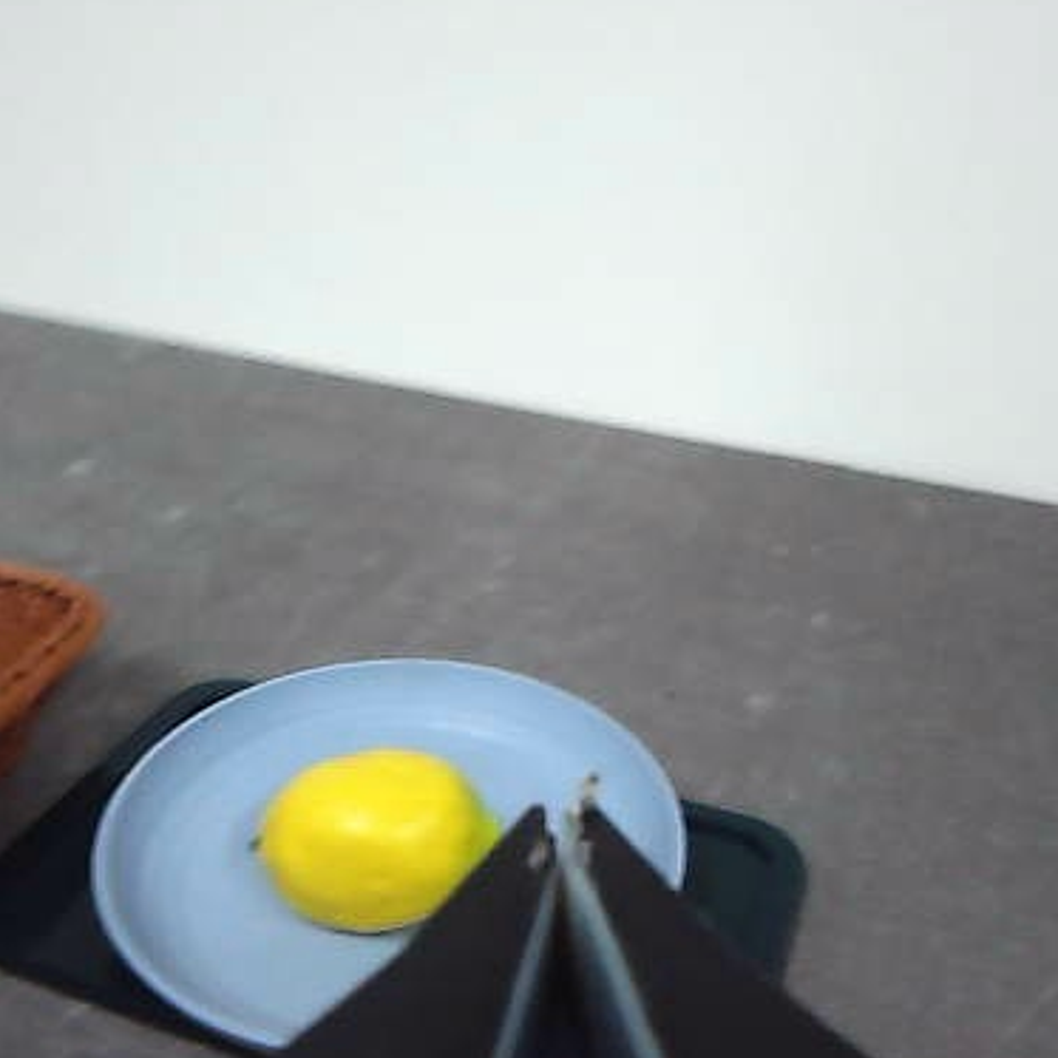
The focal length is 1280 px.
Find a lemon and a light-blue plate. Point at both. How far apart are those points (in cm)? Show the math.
Lemon: pixel (372, 835), depth ~ 40.3 cm
Light-blue plate: pixel (194, 914), depth ~ 42.6 cm
Gap across the image ~ 7.0 cm
Depth gap = 42.6 - 40.3 = 2.3 cm
Distance = sqrt(gap across the image**2 + depth gap**2) = sqrt(7.0**2 + 2.3**2) = 7.4 cm
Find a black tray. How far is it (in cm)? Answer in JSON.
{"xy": [24, 920], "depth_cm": 42.6}
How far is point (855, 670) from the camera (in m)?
0.601
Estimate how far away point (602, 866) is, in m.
0.113
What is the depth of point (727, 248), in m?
0.759
